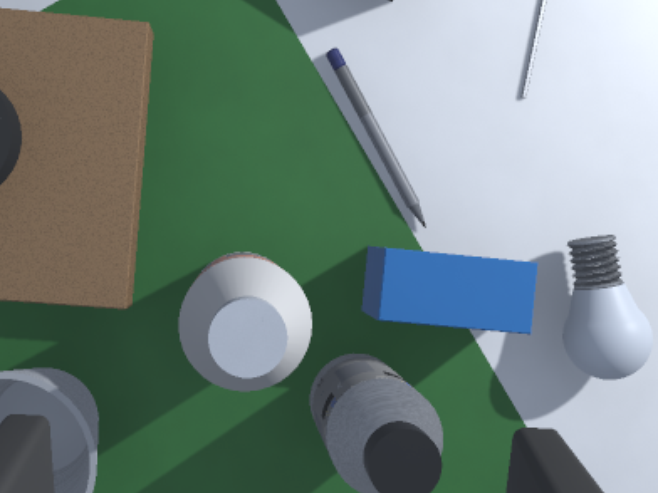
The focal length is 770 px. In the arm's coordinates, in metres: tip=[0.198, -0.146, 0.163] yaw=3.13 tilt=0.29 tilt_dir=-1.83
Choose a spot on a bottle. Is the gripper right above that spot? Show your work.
Bottle: pixel (245, 322)
Spot straight below the gripper: (250, 333)
Error right in the image: about -0.002 m
Error up in the image: about 0.004 m
Image right, in the arm's axes = (cos(yaw), sin(yaw)) = (cos(3.13), sin(3.13)) = (-1.000, 0.012)
Image up, in the arm's axes = (-sin(yaw), cos(yaw)) = (-0.012, -1.000)
Move = error right * image right + error up * image up = -0.002 * (-1.000, 0.012) + 0.004 * (-0.012, -1.000) = (0.002, -0.004) m
Goal = tip + move = (0.198, -0.146) + (0.002, -0.004) = (0.200, -0.150) m
Distance to move = sqrt(0.002^2 + (-0.004)^2) = 0.004 m
Lined up (within 0.02 m)? 0.004 < 0.02, so yes
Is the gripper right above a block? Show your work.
Block: pixel (449, 290)
Spot straight below the gripper: (250, 333)
Error right in the image: about 0.102 m
Error up in the image: about 0.011 m
Image right, in the arm's axes = (cos(yaw), sin(yaw)) = (cos(3.13), sin(3.13)) = (-1.000, 0.012)
Image up, in the arm's axes = (-sin(yaw), cos(yaw)) = (-0.012, -1.000)
Move = error right * image right + error up * image up = 0.102 * (-1.000, 0.012) + 0.011 * (-0.012, -1.000) = (-0.102, -0.010) m
Goal = tip + move = (0.198, -0.146) + (-0.102, -0.010) = (0.096, -0.156) m
Distance to move = sqrt((-0.102)^2 + (-0.010)^2) = 0.102 m
Lined up (within 0.02 m)? 0.102 >= 0.02, so no
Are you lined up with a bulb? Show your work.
Bulb: pixel (603, 314)
Spot straight below the gripper: (250, 333)
Error right in the image: about 0.187 m
Error up in the image: about 0.000 m
Image right, in the arm's axes = (cos(yaw), sin(yaw)) = (cos(3.13), sin(3.13)) = (-1.000, 0.012)
Image up, in the arm's axes = (-sin(yaw), cos(yaw)) = (-0.012, -1.000)
Move = error right * image right + error up * image up = 0.187 * (-1.000, 0.012) + 0.000 * (-0.012, -1.000) = (-0.187, 0.002) m
Goal = tip + move = (0.198, -0.146) + (-0.187, 0.002) = (0.011, -0.144) m
Distance to move = sqrt((-0.187)^2 + 0.002^2) = 0.187 m
Lined up (within 0.02 m)? 0.187 >= 0.02, so no
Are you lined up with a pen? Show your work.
Pen: pixel (375, 133)
Spot straight below the gripper: (250, 333)
Error right in the image: about 0.069 m
Error up in the image: about 0.095 m
Image right, in the arm's axes = (cos(yaw), sin(yaw)) = (cos(3.13), sin(3.13)) = (-1.000, 0.012)
Image up, in the arm's axes = (-sin(yaw), cos(yaw)) = (-0.012, -1.000)
Move = error right * image right + error up * image up = 0.069 * (-1.000, 0.012) + 0.095 * (-0.012, -1.000) = (-0.070, -0.094) m
Goal = tip + move = (0.198, -0.146) + (-0.070, -0.094) = (0.128, -0.240) m
Distance to move = sqrt((-0.070)^2 + (-0.094)^2) = 0.117 m
Lined up (within 0.02 m)? 0.117 >= 0.02, so no
